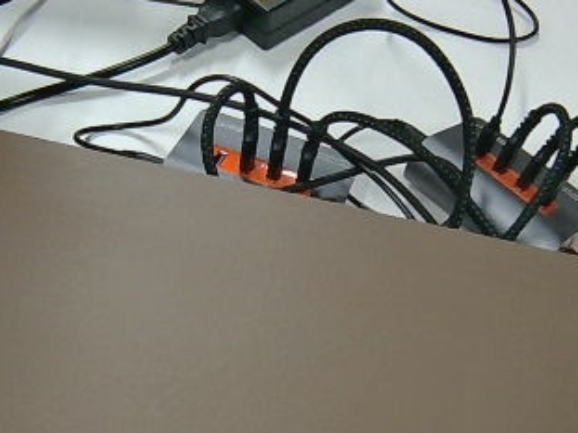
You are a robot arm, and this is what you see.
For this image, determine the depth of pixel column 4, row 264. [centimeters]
approximately 34.0 centimeters
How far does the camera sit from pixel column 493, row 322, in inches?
approximately 13.8 inches
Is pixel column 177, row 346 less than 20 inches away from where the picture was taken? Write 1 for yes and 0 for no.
1
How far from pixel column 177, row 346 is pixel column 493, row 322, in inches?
approximately 5.1 inches
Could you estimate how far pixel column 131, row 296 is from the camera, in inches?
approximately 13.3 inches
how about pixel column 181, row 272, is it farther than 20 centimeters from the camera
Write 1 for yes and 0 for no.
1
